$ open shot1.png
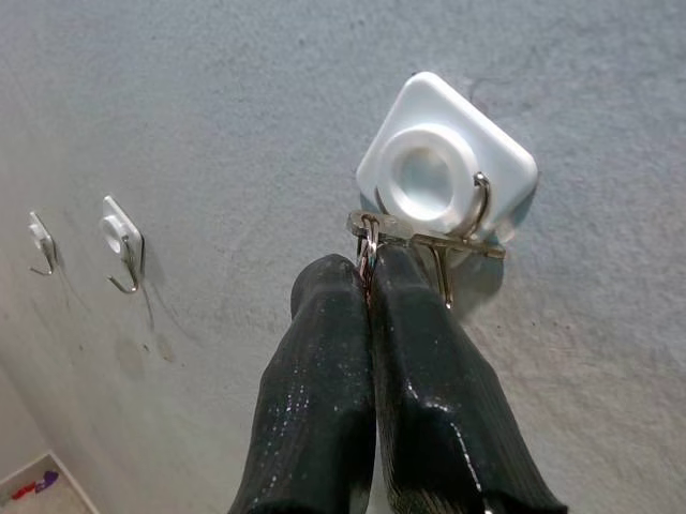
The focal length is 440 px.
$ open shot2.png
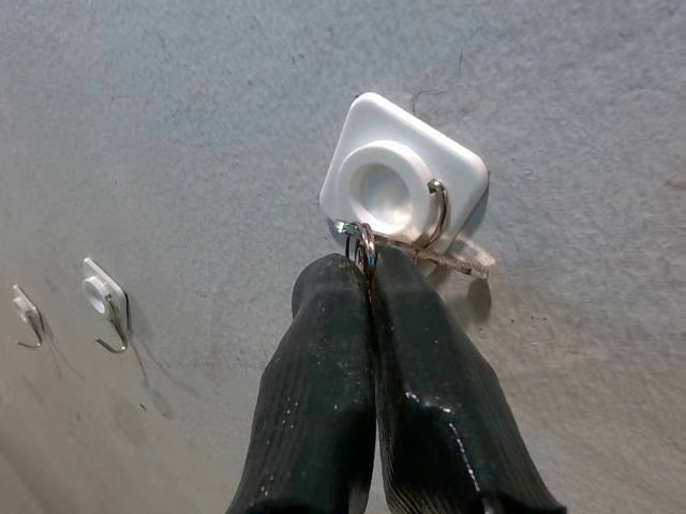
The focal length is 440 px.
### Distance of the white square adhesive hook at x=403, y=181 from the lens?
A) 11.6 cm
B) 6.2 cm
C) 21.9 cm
A

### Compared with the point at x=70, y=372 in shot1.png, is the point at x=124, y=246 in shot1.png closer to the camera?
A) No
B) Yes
B

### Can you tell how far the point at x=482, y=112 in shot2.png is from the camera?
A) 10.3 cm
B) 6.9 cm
A

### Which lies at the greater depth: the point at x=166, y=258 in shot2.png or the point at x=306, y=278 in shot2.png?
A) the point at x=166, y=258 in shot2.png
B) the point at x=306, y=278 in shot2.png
A

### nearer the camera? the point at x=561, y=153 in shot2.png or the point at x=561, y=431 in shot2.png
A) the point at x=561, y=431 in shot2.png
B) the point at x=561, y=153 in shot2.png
B

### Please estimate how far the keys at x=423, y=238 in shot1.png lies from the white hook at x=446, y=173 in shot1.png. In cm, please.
1.9 cm

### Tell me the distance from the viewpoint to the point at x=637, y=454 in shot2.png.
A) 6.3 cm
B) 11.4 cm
B

